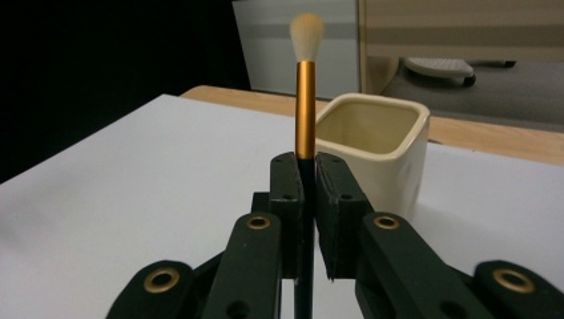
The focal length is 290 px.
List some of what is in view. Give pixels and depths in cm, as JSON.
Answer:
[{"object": "brush", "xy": [306, 100], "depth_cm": 8.7}, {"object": "cup", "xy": [379, 145], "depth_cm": 26.9}]

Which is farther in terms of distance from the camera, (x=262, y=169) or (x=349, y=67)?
(x=349, y=67)

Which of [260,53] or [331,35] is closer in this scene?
[331,35]

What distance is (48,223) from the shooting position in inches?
14.26

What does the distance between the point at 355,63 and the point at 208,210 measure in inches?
51.90

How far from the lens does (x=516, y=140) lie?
0.35m

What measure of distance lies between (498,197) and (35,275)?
46.8cm

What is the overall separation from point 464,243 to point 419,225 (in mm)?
37

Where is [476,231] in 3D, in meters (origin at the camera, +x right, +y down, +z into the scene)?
(0.168, 0.063, 0.247)

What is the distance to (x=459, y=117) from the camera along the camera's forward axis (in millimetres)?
1423

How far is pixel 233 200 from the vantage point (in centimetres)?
33.5

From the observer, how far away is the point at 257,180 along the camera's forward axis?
356 millimetres

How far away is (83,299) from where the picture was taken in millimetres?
264

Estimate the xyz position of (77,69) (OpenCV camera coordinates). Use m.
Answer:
(-0.846, -0.372, 1.191)

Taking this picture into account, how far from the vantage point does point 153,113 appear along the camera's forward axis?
0.58 meters

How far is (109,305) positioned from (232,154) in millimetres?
223

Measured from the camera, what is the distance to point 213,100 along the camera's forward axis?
630mm

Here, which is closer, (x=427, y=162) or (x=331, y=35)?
(x=427, y=162)
